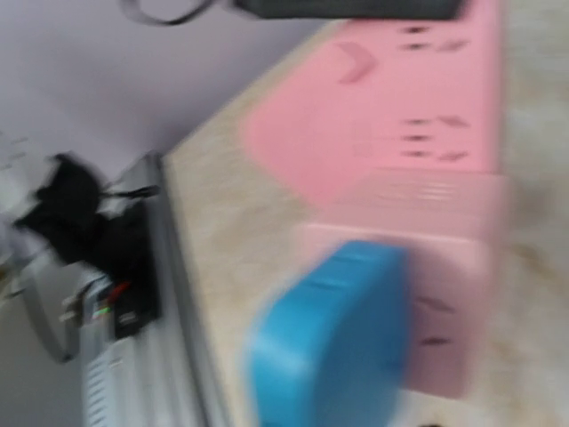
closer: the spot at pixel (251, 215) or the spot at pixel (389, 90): The spot at pixel (389, 90)
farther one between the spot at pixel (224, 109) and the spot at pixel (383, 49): The spot at pixel (224, 109)
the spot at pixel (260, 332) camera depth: 9.3 cm
